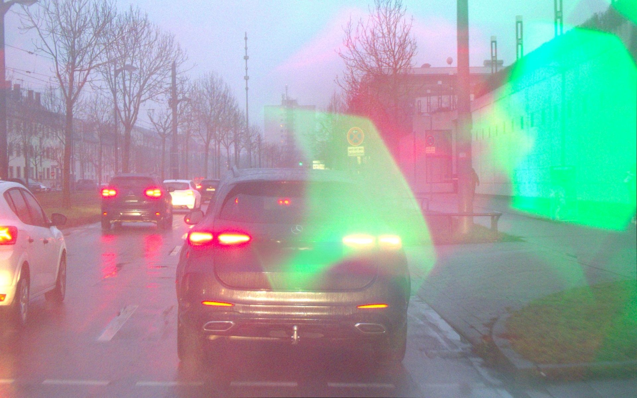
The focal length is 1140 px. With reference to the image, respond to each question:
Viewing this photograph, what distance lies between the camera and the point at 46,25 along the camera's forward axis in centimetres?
3980

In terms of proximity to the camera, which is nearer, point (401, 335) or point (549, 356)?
point (401, 335)

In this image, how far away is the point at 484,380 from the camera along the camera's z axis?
8.67m

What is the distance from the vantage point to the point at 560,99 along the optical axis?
1768 inches

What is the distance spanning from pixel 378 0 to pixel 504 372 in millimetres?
28410

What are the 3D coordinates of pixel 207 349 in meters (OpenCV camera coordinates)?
(-0.78, 1.10, 8.11)

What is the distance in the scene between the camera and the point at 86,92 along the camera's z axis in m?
40.8

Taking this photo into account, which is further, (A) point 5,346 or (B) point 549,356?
(A) point 5,346

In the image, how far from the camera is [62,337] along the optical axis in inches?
420

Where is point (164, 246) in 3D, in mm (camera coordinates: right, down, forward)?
(-1091, 370, 8138)

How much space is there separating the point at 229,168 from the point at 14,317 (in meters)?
3.26

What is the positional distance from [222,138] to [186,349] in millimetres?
1534

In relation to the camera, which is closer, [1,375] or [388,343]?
[388,343]

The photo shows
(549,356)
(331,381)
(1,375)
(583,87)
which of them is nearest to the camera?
(331,381)

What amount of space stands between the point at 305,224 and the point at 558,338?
2.69 metres

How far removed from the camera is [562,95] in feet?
145

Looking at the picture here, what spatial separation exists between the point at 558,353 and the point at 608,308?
2875 millimetres

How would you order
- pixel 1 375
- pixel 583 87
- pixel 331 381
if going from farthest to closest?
pixel 583 87, pixel 1 375, pixel 331 381

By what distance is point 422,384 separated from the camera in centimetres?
820

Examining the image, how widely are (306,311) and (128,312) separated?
1281 mm

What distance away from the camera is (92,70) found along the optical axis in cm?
4141

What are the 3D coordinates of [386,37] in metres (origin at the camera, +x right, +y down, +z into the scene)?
(2.20, -4.94, 35.84)

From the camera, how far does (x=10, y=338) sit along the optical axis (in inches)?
407
